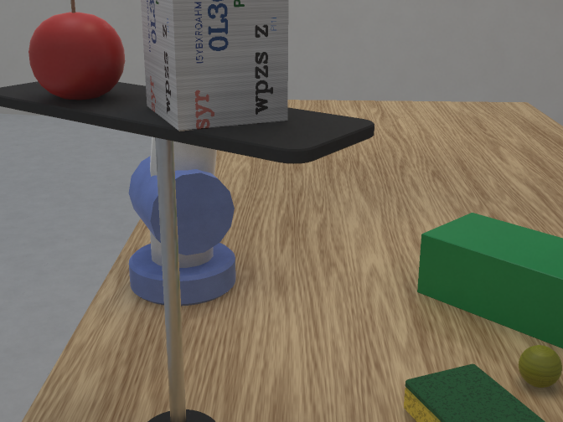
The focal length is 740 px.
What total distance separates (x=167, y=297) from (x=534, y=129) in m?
1.25

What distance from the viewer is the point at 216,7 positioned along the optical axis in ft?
1.33

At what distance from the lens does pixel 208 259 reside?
81.9cm

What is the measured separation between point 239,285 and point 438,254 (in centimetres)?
22.7

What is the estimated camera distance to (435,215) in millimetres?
1067

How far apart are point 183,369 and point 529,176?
0.88m

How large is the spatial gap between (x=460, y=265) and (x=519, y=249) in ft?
0.20

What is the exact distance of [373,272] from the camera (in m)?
0.88

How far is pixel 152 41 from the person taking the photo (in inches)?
17.53

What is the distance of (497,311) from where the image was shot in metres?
0.76

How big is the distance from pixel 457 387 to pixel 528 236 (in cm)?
26.0

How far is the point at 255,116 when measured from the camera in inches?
17.13

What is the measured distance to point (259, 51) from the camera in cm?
42.3

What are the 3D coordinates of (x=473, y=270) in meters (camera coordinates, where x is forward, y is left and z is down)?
(0.765, -0.200, 0.062)

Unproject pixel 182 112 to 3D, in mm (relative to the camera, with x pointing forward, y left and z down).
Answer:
(416, 56, -56)

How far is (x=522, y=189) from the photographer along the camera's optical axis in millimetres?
1184

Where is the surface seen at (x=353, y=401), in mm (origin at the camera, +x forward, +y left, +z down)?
(628, -61, 163)
